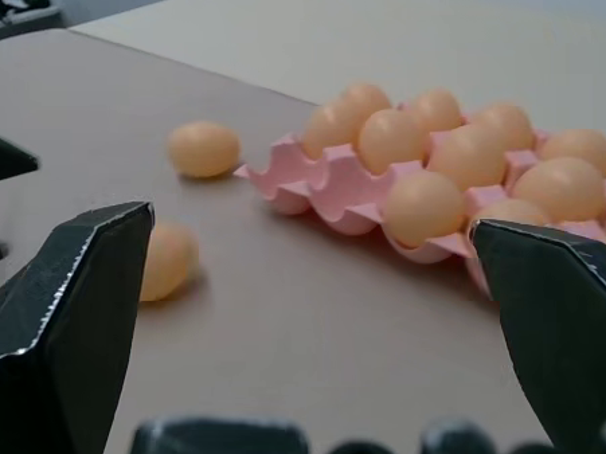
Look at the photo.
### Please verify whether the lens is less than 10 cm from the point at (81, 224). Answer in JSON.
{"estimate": true}

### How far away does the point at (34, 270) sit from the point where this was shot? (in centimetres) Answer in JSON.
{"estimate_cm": 7}

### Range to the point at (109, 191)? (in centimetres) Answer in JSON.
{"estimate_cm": 37}

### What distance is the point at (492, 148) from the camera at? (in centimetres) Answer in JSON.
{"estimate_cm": 28}

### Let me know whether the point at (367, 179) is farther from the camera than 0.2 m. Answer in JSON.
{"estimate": true}

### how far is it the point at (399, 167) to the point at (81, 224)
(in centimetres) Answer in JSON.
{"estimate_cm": 24}

